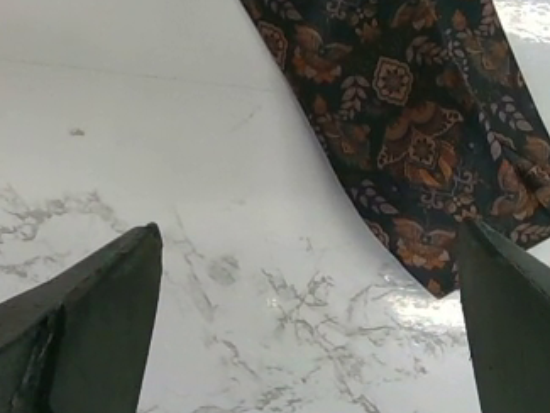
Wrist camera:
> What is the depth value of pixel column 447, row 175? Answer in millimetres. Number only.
244
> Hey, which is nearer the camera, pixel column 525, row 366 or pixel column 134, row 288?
pixel column 525, row 366
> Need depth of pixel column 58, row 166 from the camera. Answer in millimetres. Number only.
287
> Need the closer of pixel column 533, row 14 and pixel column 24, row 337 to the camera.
pixel column 24, row 337
